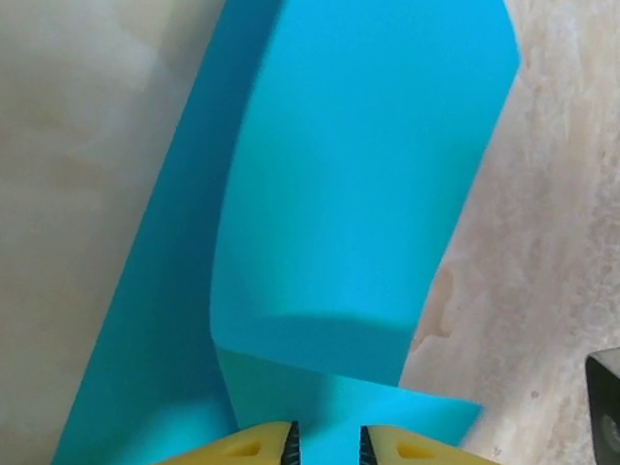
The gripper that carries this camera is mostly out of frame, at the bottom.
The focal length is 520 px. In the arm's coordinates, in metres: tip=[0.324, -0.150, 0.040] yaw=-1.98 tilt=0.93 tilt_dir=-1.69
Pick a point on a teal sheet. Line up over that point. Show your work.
Teal sheet: at (359, 62)
Going straight down, the gripper lands at: (239, 407)
Error right in the image ≈ 0.038 m
Error up in the image ≈ 0.072 m
Image right, in the arm's axes = (cos(yaw), sin(yaw)) = (cos(-1.98), sin(-1.98)) = (-0.398, -0.917)
Image up, in the arm's axes = (-sin(yaw), cos(yaw)) = (0.917, -0.398)
Move = error right × image right + error up × image up = 0.038 × (-0.398, -0.917) + 0.072 × (0.917, -0.398) = (0.051, -0.064) m
New position = tip + move = (0.324, -0.150) + (0.051, -0.064) = (0.375, -0.214) m
Length of the move = √(0.051² + (-0.064)²) = 0.082 m
Lined up before the move (within 0.02 m)? 0.082 ≥ 0.02, so no
